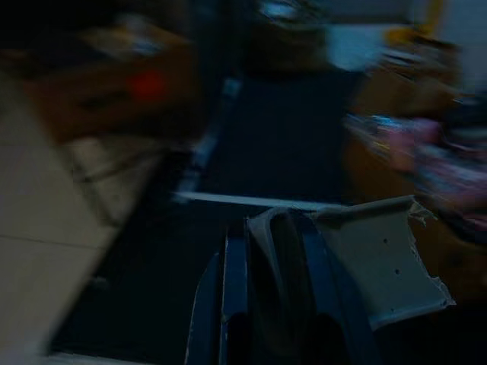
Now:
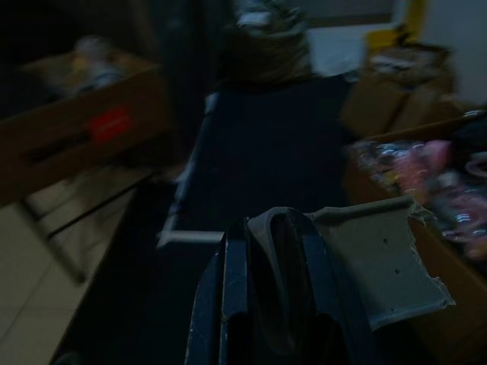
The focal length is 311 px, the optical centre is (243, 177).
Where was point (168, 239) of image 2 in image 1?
[190, 198]
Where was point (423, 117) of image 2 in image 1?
[426, 104]
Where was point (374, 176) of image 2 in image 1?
[372, 146]
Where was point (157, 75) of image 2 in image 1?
[191, 49]
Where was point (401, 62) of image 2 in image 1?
[411, 55]
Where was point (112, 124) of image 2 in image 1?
[151, 87]
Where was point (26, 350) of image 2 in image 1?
[65, 275]
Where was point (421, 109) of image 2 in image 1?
[425, 98]
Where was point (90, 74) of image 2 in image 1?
[135, 45]
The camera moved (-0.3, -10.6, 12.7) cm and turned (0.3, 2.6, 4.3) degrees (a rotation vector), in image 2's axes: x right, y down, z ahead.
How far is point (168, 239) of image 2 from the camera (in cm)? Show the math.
Same point in image 1: (190, 198)
Lens distortion: small
With the camera's turn undone = (190, 198) rotated by (-0.3, -2.6, -4.3) degrees = (177, 204)
Parallax in y = 204 - 239 = -35 px
Pixels from centre = 204 - 177 = 27 px
Depth = (focal length · move down - pixels from centre · move ahead) / parallax = (311 · (-10.6) - 27 · 12.7) / (-35) = (-3296.6 - 342.9) / (-35) = -3639.5 / (-35) = 104.0 cm
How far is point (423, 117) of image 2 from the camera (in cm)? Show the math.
Same point in image 1: (426, 104)
Lens distortion: small
With the camera's turn undone = (426, 104) rotated by (-0.3, -2.6, -4.3) degrees = (402, 95)
Parallax in y = 95 - 117 = -22 px
Pixels from centre = 95 - 177 = -82 px
Depth = (focal length · move down - pixels from centre · move ahead) / parallax = (311 · (-10.6) - (-82) · 12.7) / (-22) = (-3296.6 - (-1041.4)) / (-22) = -2255.2 / (-22) = 102.5 cm
